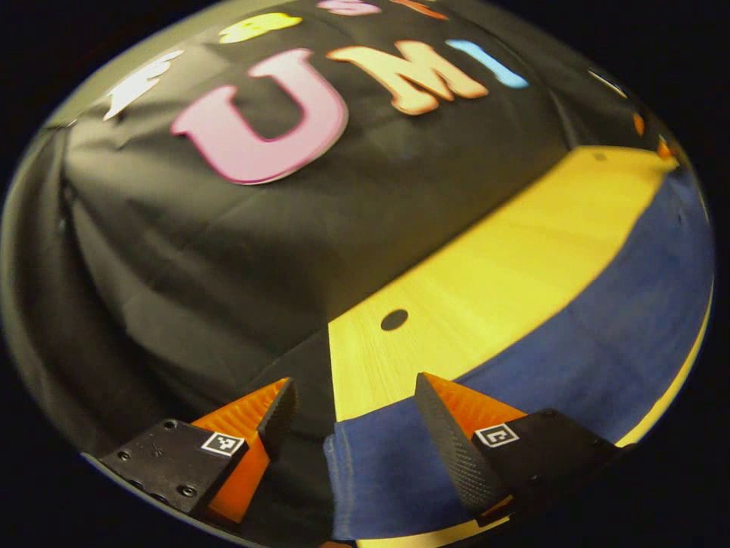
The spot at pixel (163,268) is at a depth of 42 cm.
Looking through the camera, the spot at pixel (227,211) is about 41 cm away.
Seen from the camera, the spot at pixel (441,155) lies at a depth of 44 cm.
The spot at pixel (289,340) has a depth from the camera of 53 cm.
